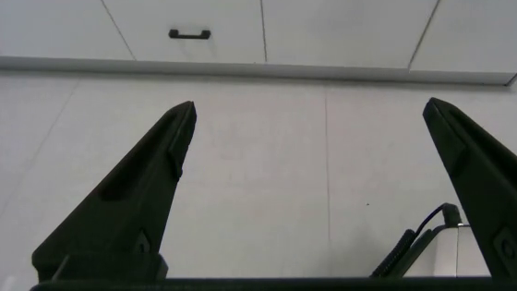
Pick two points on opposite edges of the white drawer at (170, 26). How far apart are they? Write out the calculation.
Actual size ≈ 33.8 cm
Edge pixels: (118, 25), (261, 29)
Size in pixels = √((261 − 118)² + (29 − 25)²) = 143 px
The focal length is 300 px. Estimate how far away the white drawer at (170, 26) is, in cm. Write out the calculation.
Depth = focal length × actual size / size in pixels = 300 × 33.8 / 143 = 70.9 cm
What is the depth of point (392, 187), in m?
0.71
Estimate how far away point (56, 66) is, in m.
0.89
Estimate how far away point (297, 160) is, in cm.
74.9
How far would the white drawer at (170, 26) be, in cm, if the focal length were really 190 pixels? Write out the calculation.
Depth = focal length × actual size / size in pixels = 190 × 33.8 / 143 = 44.9 cm
